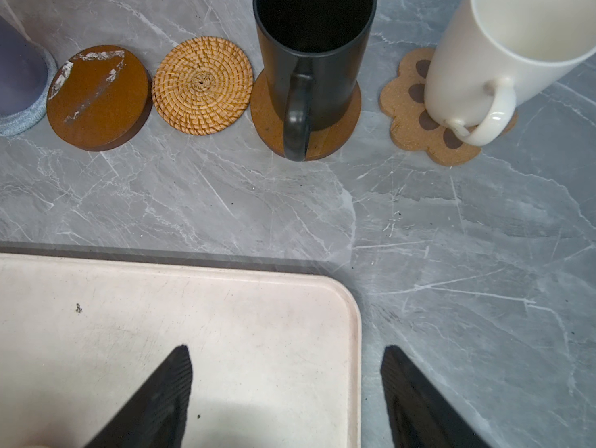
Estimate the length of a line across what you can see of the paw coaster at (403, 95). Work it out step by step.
Real size ≈ 10.6 cm
Edges: (399, 65), (446, 165)
Size in pixels = √((446 - 399)² + (165 - 65)²) = 110 px
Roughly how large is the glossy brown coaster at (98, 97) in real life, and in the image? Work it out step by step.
Real size ≈ 10.9 cm
Edges: (70, 143), (131, 52)
Size in pixels = √((131 - 70)² + (143 - 52)²) = 110 px
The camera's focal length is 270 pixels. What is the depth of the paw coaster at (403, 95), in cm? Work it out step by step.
Depth = focal length × real size / size in pixels = 270 × 10.6 / 110 = 26.0 cm
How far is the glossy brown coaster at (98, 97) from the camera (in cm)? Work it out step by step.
Depth = focal length × real size / size in pixels = 270 × 10.9 / 110 = 26.8 cm
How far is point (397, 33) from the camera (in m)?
0.290
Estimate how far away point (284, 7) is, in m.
0.206
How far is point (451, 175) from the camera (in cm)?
25.6
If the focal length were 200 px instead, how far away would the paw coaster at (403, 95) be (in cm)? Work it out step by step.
Depth = focal length × real size / size in pixels = 200 × 10.6 / 110 = 19.3 cm
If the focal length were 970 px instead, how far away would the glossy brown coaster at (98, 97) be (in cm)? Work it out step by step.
Depth = focal length × real size / size in pixels = 970 × 10.9 / 110 = 96.1 cm
